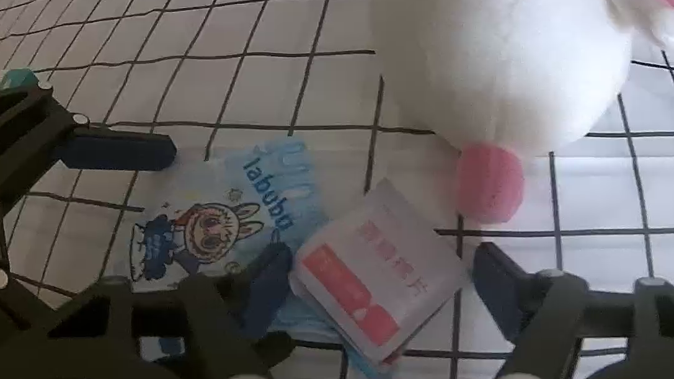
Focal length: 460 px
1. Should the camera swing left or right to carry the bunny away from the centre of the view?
left
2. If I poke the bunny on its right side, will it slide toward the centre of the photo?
yes
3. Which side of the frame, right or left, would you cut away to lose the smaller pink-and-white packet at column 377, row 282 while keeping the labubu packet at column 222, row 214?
right
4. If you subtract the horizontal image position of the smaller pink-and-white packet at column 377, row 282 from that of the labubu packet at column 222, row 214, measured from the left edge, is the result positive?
no
